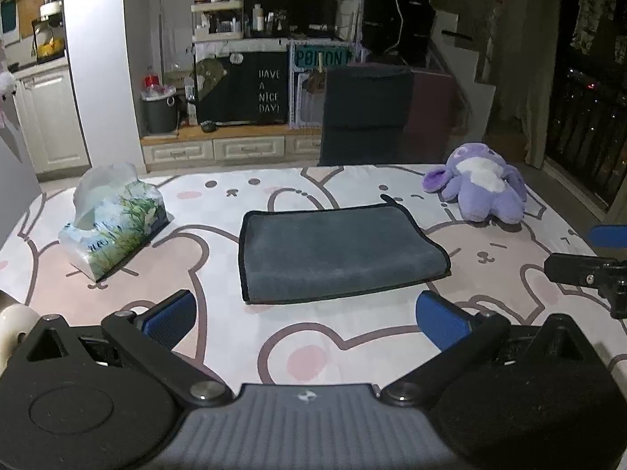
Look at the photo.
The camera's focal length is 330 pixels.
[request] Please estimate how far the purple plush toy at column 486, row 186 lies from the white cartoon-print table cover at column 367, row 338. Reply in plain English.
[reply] Straight-line distance, the purple plush toy at column 486, row 186 to the white cartoon-print table cover at column 367, row 338: 391mm.
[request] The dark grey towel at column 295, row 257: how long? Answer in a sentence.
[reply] Measured along its longest side, the dark grey towel at column 295, row 257 is about 305mm.
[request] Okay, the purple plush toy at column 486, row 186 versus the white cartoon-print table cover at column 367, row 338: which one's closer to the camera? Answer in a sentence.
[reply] In the comparison between the purple plush toy at column 486, row 186 and the white cartoon-print table cover at column 367, row 338, the closer to the camera is the white cartoon-print table cover.
